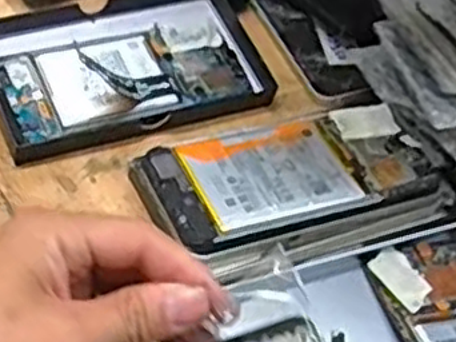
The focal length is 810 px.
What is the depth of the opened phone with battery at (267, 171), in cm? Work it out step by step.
Edge pixels: (147, 211), (417, 144)
True span ≈ 16.0 cm
Span in the image = √((417 - 147)² + (211 - 144)²) = 278 px
Depth = focal length · true span / span in the image = 810 · 16.0 / 278 = 46.6 cm
